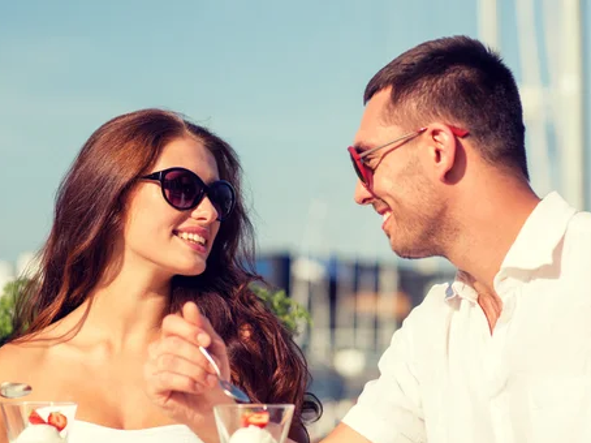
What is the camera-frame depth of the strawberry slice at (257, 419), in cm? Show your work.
Edge pixels: (242, 419), (269, 419)
Real span across the line of sight ≈ 5.4 cm
Span in pixels = 269 − 242 = 27 px
Focal length ≈ 1180 px
Distance = focal length × real span / span in pixels = 1180 × 5.4 / 27 = 236.0 cm
